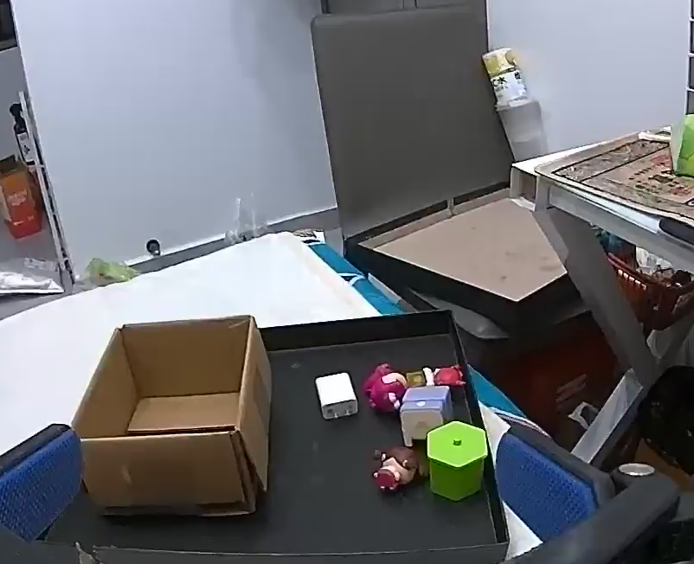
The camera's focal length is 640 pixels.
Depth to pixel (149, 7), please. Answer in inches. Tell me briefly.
The camera sees pixel (149, 7) at a depth of 64.5 in.
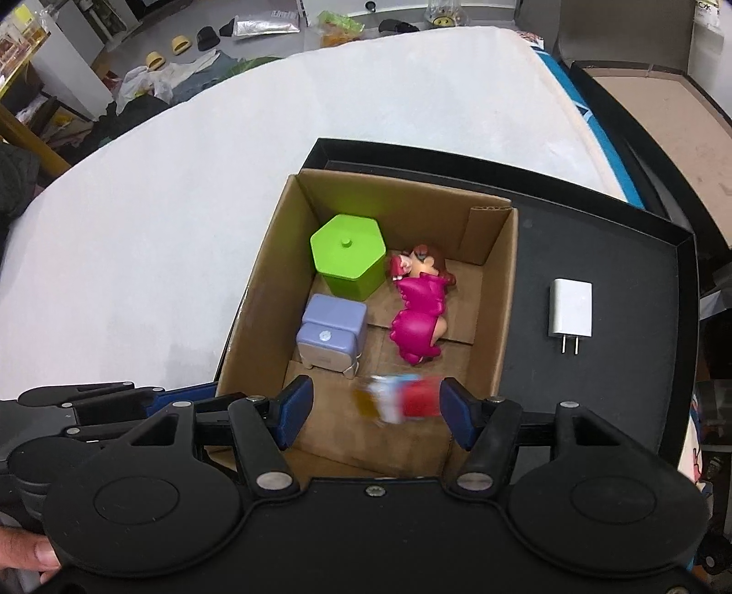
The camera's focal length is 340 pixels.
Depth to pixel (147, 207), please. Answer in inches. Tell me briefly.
The camera sees pixel (147, 207) at a depth of 14.3 in.
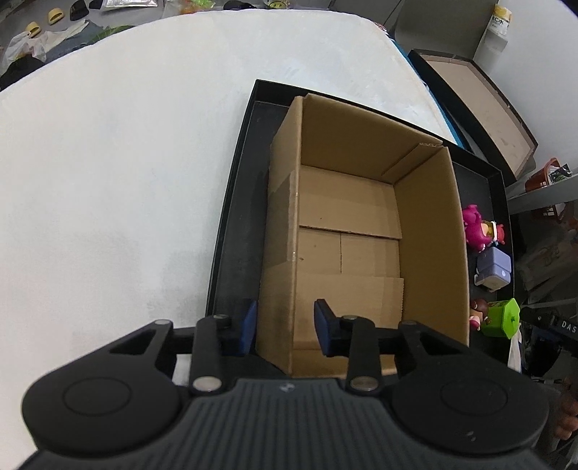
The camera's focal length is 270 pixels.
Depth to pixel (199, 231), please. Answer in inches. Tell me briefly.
The camera sees pixel (199, 231) at a depth of 9.6 in.
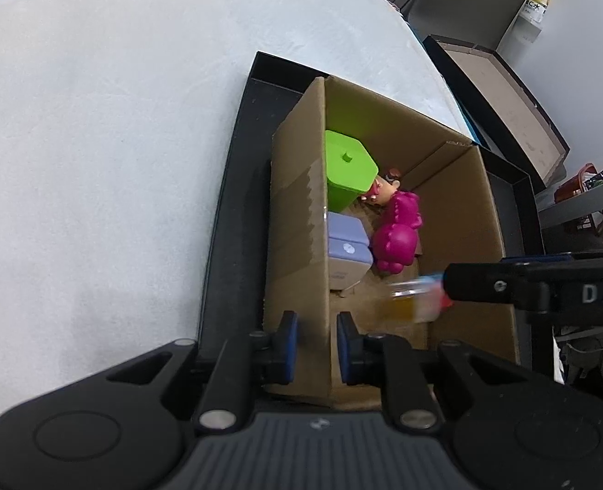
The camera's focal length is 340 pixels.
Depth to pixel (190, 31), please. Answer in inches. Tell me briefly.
The camera sees pixel (190, 31) at a depth of 11.8 in.
